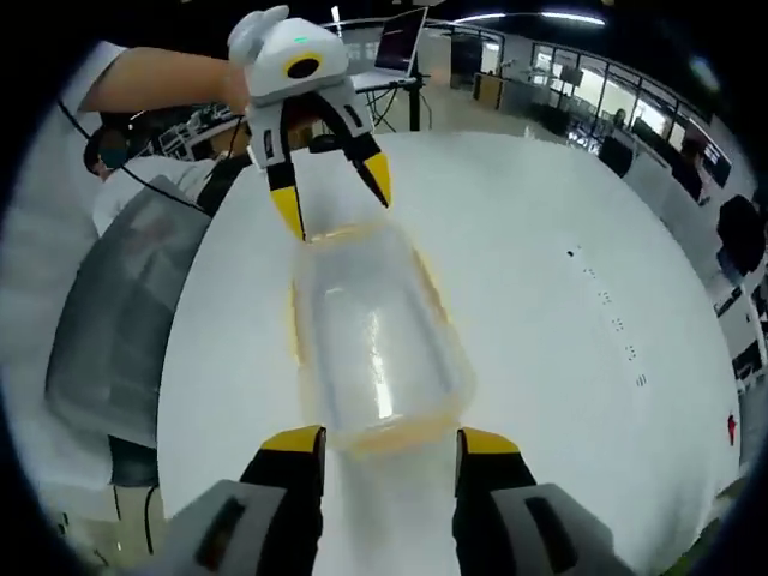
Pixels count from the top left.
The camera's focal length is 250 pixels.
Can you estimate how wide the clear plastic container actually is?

15.5 centimeters

